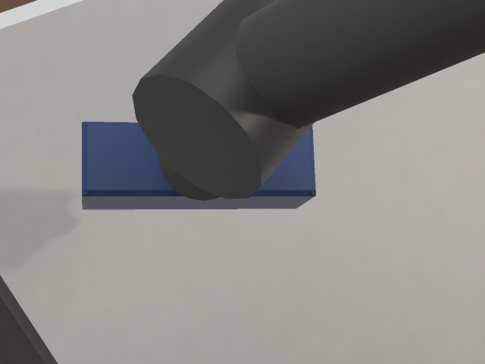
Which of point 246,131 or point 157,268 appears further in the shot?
point 157,268

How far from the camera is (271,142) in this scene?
30.3 centimetres

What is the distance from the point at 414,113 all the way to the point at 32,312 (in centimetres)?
36.4

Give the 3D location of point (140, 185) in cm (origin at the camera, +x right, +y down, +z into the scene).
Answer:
(-5.5, 0.2, 44.9)

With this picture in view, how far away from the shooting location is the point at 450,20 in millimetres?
242

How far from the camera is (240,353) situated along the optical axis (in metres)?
0.832

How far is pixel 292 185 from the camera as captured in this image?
464mm

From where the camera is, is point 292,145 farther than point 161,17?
No

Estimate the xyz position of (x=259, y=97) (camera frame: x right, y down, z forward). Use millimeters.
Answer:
(6, -30, 298)

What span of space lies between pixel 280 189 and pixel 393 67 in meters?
0.203

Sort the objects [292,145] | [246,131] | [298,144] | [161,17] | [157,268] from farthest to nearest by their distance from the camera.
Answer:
1. [157,268]
2. [161,17]
3. [298,144]
4. [292,145]
5. [246,131]

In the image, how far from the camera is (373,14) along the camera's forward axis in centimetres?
25.6

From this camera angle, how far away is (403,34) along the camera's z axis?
25.3 cm

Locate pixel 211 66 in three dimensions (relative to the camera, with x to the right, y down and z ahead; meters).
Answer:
(-0.011, -0.041, 0.297)

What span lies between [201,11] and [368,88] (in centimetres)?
31.2

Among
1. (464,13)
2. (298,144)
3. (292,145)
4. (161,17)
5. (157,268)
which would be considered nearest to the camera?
(464,13)

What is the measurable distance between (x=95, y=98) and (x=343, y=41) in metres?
0.351

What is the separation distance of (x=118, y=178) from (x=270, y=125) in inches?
6.54

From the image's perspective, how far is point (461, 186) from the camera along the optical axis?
2.523ft

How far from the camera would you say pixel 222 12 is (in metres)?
0.321

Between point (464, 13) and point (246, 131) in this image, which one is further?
point (246, 131)

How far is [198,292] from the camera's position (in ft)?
2.475

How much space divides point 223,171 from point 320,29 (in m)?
0.074
